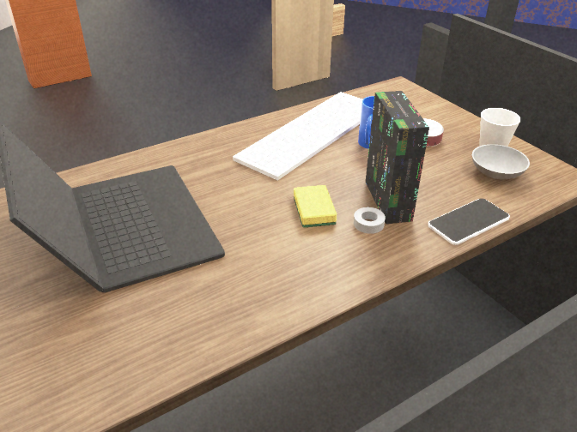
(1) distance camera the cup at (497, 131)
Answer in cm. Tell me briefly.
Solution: 128.3 cm.
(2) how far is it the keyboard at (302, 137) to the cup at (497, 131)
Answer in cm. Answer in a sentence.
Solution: They're about 44.5 cm apart.
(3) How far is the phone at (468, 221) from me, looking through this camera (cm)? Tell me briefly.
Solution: Somewhere near 110.7 cm.
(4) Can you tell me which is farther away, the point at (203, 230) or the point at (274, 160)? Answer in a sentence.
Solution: The more distant is the point at (274, 160).
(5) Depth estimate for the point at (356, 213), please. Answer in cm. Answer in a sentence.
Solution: The point at (356, 213) sits about 110.8 cm away.
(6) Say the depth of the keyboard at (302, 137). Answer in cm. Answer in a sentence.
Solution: That's 134.6 cm.
